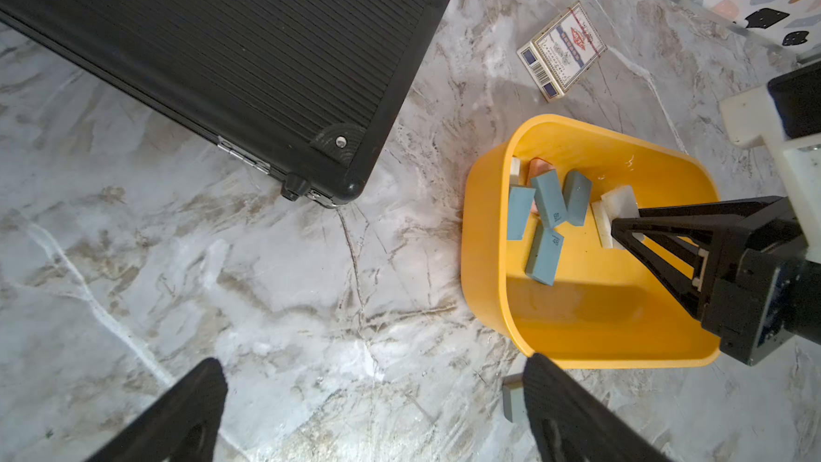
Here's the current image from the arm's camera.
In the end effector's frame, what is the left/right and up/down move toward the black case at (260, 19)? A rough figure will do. left 6 centimetres, up 9 centimetres
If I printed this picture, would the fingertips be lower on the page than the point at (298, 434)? no
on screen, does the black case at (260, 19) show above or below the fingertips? above
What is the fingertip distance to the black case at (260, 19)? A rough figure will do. 17 centimetres
